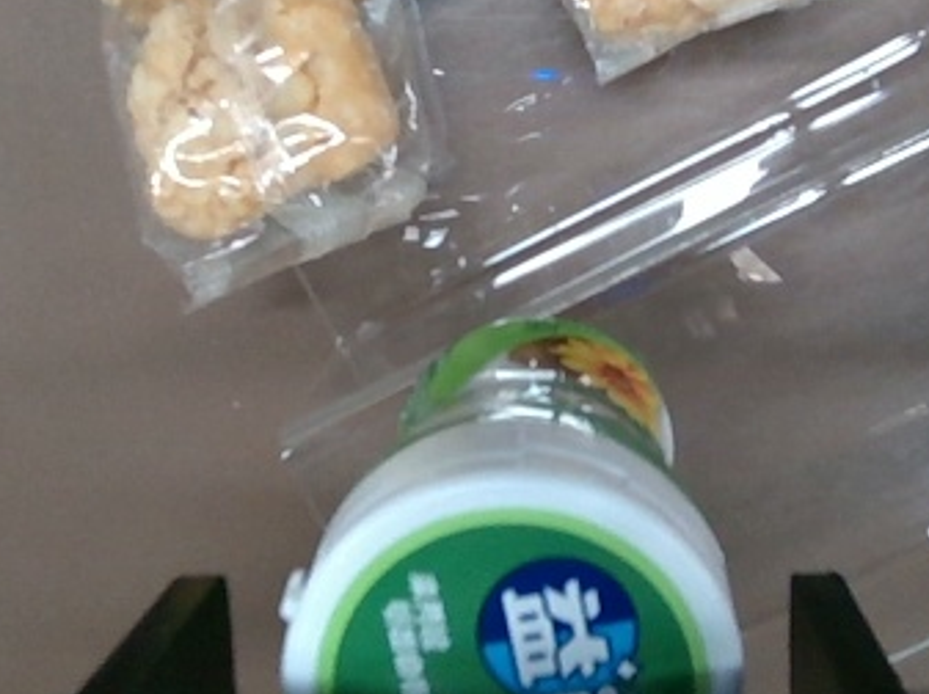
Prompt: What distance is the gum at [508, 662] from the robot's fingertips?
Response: 3.2 cm

